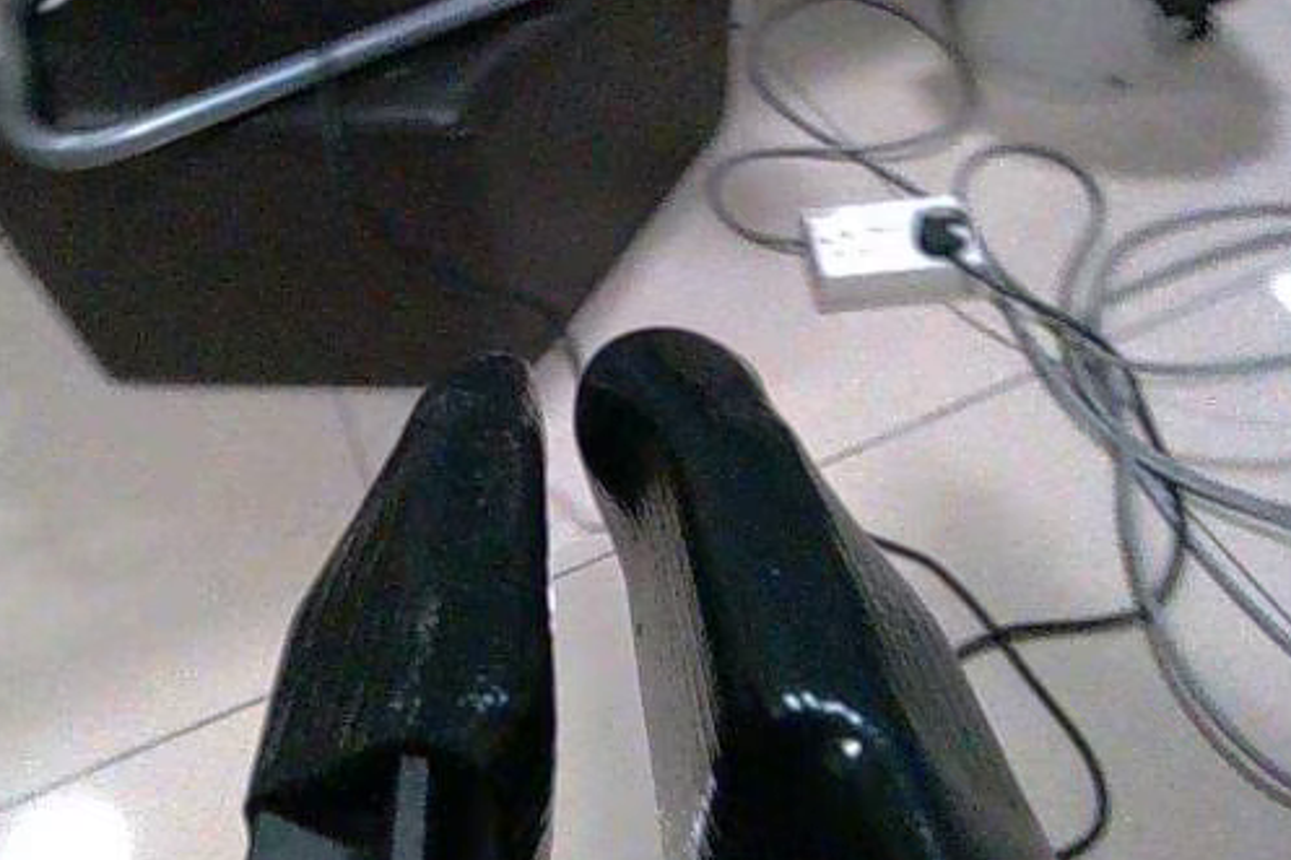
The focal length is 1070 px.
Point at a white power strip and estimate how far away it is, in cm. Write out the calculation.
Location: (866, 263)
Opposite edges: (883, 204), (894, 305)
Size in the image = sqrt((894 - 883)^2 + (305 - 204)^2) = 102 px
Actual size: about 8.9 cm
Distance = focal length * actual size / size in the image = 1070 * 8.9 / 102 = 93.4 cm
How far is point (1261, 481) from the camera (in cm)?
78.4
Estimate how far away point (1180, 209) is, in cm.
94.4
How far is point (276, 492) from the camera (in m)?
0.88
